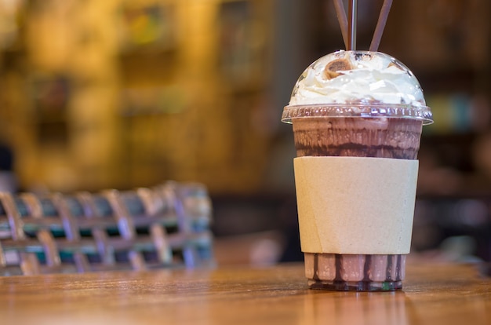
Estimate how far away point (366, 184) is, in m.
0.828
